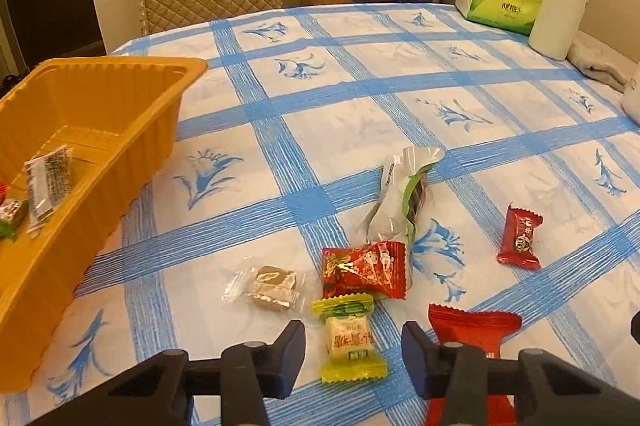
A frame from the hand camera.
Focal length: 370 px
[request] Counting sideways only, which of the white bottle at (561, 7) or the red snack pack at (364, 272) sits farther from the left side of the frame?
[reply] the white bottle
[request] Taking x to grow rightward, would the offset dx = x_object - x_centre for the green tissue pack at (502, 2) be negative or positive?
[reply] positive
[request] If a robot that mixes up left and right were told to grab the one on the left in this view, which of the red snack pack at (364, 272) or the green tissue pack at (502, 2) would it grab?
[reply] the green tissue pack
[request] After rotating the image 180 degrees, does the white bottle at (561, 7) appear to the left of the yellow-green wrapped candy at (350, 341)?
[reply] yes
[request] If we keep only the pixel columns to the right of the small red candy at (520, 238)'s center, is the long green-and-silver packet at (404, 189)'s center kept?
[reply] no
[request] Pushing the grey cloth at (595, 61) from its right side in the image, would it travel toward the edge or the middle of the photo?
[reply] the middle
